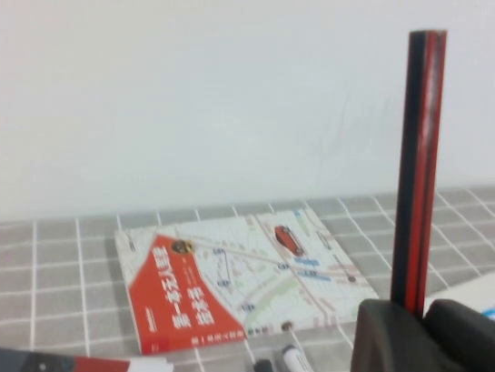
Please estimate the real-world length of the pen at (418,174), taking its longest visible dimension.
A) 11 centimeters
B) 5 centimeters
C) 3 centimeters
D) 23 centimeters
B
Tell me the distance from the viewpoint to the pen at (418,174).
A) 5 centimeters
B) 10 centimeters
B
